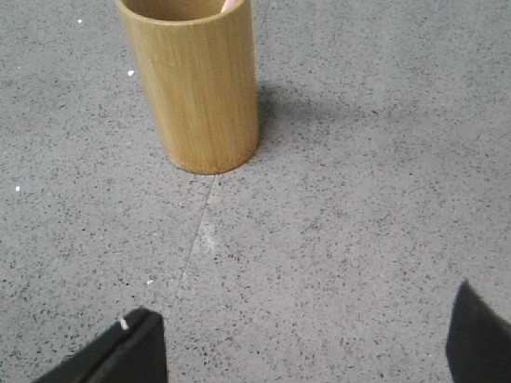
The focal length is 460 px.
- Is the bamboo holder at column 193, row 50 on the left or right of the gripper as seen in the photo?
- Left, that's it.
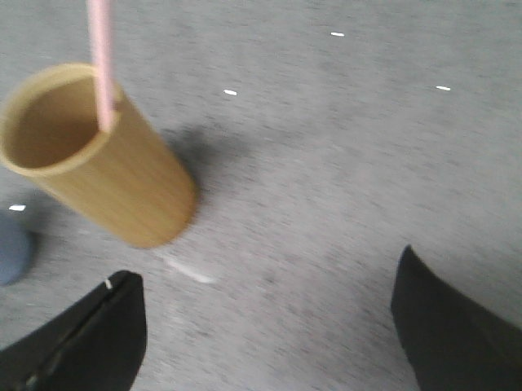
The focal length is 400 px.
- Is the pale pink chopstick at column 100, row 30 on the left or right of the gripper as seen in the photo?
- Left, that's it.
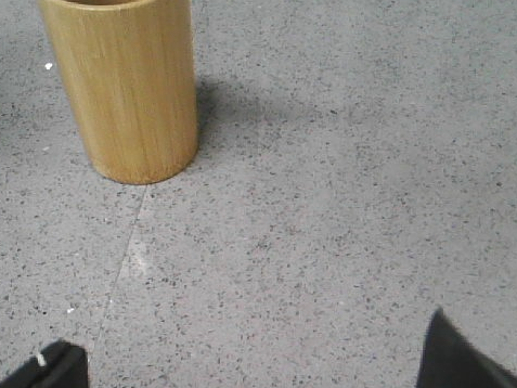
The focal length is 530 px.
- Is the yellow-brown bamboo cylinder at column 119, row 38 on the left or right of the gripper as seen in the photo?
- Left, that's it.
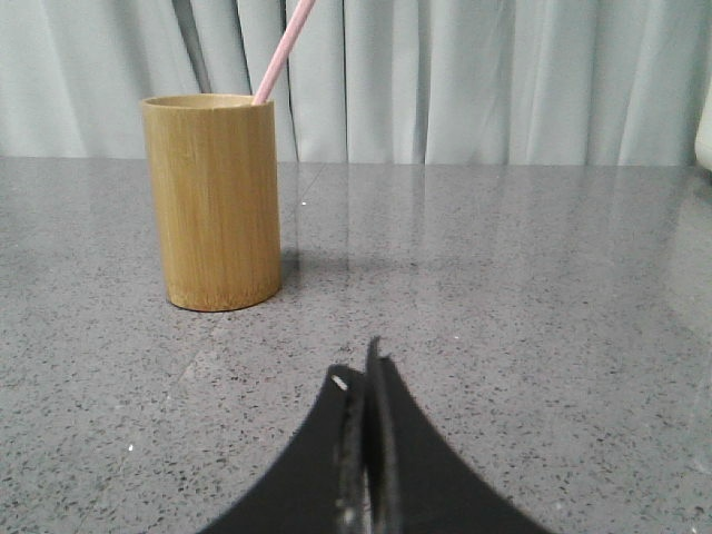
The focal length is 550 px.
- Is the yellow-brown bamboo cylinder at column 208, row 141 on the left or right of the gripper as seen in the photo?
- Left, that's it.
